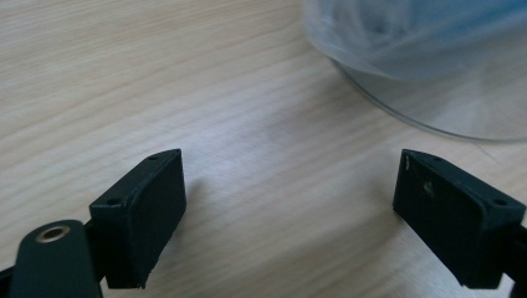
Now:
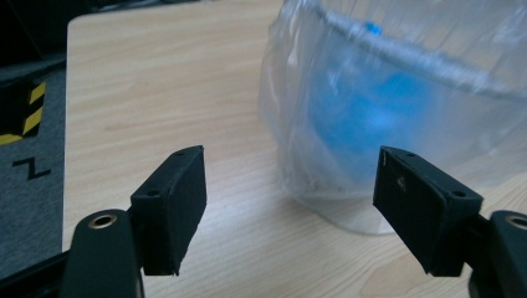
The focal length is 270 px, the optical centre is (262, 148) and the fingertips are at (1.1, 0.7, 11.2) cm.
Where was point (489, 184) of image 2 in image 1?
out of view
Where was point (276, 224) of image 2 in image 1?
[304, 130]
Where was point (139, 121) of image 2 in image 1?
out of view
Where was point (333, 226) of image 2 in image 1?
[416, 130]
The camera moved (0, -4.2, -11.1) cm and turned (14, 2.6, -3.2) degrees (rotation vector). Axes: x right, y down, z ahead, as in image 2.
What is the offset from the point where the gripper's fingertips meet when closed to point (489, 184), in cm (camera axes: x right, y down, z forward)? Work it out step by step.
Match in image 1: out of view, so can't triangulate
Depth ≈ 25.3 cm
Right of the camera ≈ 21.5 cm
Down from the camera ≈ 3.4 cm
From the fingertips = (right, down, depth) − fingertips = (21.5, 3.4, 25.3) − (1.1, 0.7, 11.2) = (20.4, 2.7, 14.1) cm
Between the fingers? no
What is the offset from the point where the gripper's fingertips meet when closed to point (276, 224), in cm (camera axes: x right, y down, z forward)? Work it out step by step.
Match in image 1: (304, 130)
Lens distortion: small
Corrected for the turn = (304, 130) rotated by (-14, -2.6, 3.2) degrees = (291, 198)
Shift in y = 198 − 224 = -26 px
Pixels from centre = 198 − 148 = 50 px
Depth = (focal length × move down − pixels from centre × move ahead) / shift = (270 × (-4.2) − 50 × (-11.1)) / (-26) = (-1134 − (-555)) / (-26) = -579 / (-26) = 22.3 cm
Right of the camera = (x − centre x) × depth / focal length = (276 − 262) × 22.3 / 270 = 1.2 cm
Down from the camera = (y − centre y) × depth / focal length = (224 − 148) × 22.3 / 270 = 6.3 cm
From the fingertips = (right, down, depth) − fingertips = (1.2, 6.3, 22.3) − (1.1, 0.7, 11.2) = (0.1, 5.6, 11.1) cm
Between the fingers? no
